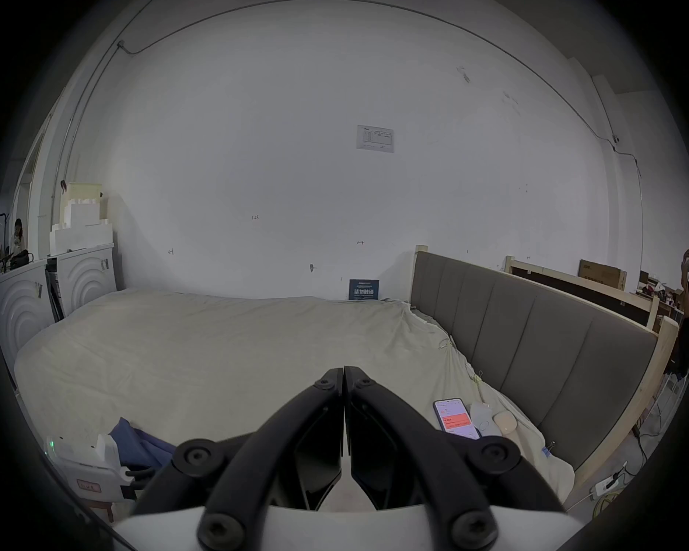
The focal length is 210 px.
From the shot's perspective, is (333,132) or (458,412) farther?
(333,132)

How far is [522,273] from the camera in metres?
1.169

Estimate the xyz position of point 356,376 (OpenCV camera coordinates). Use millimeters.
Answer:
(5, 47, 91)

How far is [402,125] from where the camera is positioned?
40.96 inches

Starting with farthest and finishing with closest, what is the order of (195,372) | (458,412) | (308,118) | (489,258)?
(489,258), (308,118), (195,372), (458,412)

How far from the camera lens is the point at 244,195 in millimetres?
1068

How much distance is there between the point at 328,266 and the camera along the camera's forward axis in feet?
3.921

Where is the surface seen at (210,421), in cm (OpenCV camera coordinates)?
(-29.0, 31.4, 31.7)

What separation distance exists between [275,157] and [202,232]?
24.81 inches

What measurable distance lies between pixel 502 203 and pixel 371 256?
1073 millimetres

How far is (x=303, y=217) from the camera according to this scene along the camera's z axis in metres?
1.127

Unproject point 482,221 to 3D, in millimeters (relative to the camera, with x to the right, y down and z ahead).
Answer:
(939, -373, 1203)

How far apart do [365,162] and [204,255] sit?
1115 mm

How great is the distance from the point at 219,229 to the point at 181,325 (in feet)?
2.077

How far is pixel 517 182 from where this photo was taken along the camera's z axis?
1143 mm

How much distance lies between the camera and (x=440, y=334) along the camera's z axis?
68.4cm

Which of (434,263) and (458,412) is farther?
(434,263)

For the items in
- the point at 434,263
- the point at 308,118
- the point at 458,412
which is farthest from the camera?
the point at 308,118

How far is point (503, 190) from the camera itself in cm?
115.8

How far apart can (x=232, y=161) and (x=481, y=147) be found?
1.637 metres

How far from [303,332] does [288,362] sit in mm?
199

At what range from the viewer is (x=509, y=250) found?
49.74 inches

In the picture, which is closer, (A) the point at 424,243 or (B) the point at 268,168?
(B) the point at 268,168
